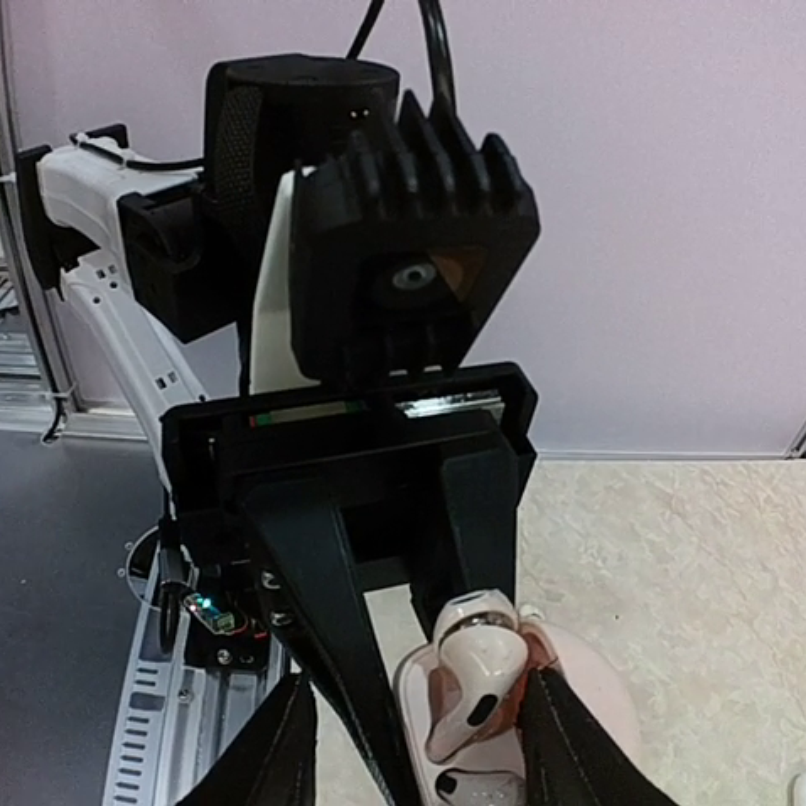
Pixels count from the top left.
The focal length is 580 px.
to point at the earbud at (483,650) how must the gripper move in left right and up down
(in m) Number only. Count right and up as positive.

(+0.01, +0.01)

